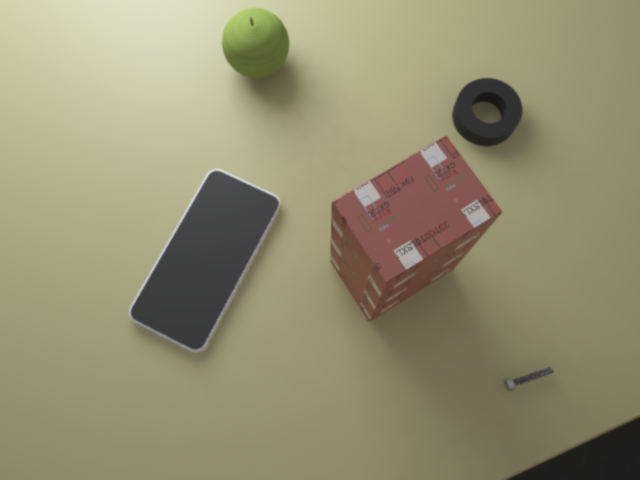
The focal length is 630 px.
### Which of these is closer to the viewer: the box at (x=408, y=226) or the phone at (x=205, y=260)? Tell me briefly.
Closer: the box

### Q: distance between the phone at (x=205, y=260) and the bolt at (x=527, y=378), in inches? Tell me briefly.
About 11.6 in, straight-line.

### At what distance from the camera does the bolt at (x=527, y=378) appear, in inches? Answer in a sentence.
That's 20.7 in.

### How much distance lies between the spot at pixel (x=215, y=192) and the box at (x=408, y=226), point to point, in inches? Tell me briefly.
Looks like 9.2 in.

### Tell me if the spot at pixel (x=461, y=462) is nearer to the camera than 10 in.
Nope.

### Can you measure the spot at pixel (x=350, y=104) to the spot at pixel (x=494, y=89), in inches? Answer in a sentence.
I'd say 5.4 in.

